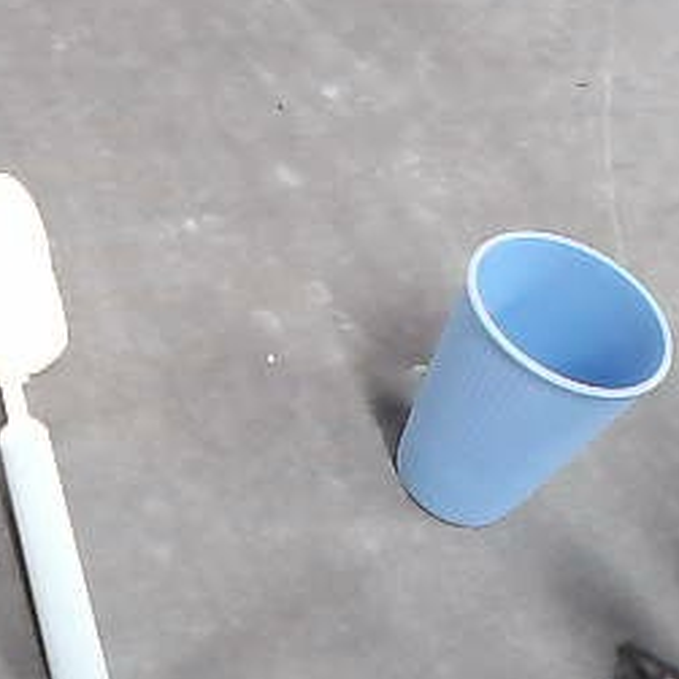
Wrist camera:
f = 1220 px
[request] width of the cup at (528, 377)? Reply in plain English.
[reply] The real width of the cup at (528, 377) is roughly 3 in.
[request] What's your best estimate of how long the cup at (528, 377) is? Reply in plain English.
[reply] The estimate for the length of the cup at (528, 377) is 5 in.
